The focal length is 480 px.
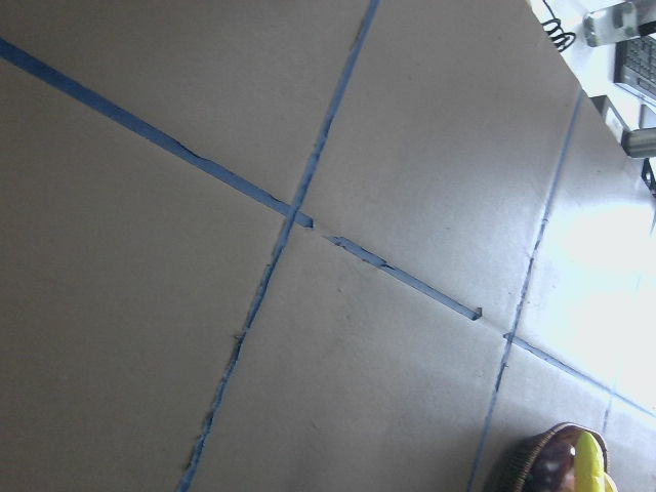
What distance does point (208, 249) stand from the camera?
1.179 ft

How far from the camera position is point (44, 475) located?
298 millimetres

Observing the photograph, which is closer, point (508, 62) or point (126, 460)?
point (126, 460)

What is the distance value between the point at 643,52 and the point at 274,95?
1.092m

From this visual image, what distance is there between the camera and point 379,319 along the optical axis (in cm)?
48.0

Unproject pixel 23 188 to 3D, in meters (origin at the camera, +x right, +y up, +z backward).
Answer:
(-0.182, 0.036, -0.283)

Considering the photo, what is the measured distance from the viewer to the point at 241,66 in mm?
368

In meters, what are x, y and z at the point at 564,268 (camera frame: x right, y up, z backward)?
(0.359, -0.029, -0.726)

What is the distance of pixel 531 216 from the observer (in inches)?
25.80

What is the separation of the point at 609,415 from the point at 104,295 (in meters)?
0.913

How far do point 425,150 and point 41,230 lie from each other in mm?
367

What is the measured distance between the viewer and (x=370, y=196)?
18.19 inches

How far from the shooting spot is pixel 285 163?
39.8cm

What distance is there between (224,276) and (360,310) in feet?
0.493

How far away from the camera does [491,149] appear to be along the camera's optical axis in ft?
1.921

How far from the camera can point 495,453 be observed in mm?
634

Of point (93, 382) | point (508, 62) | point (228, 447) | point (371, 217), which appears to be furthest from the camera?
point (508, 62)

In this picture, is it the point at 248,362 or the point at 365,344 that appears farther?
the point at 365,344

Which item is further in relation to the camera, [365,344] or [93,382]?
[365,344]

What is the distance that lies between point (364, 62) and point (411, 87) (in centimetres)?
6.7

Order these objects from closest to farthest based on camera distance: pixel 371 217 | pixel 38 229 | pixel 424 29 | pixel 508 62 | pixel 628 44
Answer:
pixel 38 229, pixel 371 217, pixel 424 29, pixel 508 62, pixel 628 44

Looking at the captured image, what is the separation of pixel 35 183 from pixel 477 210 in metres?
0.458

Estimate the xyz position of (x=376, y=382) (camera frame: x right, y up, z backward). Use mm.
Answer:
(49, -136, -482)
